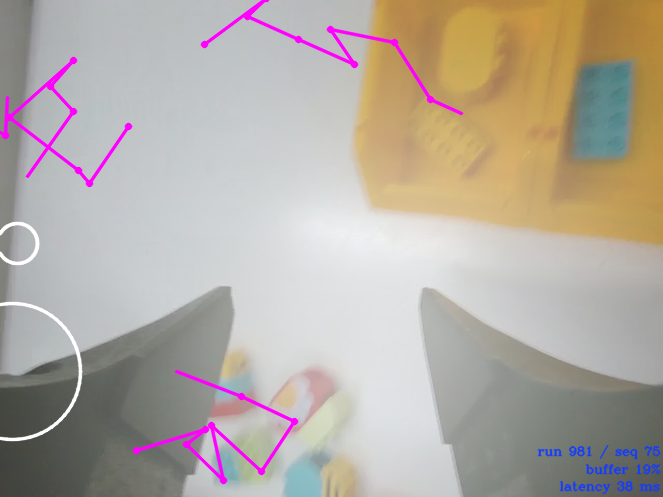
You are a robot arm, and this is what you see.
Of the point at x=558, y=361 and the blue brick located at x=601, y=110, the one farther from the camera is the blue brick located at x=601, y=110.
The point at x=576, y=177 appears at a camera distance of 0.296 m.
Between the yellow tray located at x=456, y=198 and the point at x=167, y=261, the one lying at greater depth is the point at x=167, y=261.
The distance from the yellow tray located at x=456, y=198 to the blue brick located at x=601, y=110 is 0.117 m.
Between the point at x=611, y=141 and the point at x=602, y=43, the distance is 0.074 m.
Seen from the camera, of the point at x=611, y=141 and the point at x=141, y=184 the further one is the point at x=141, y=184.
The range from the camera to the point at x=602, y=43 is 0.289 m.
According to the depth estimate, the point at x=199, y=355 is 0.116 m from the camera.
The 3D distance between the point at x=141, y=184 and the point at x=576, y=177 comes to 0.480 m.
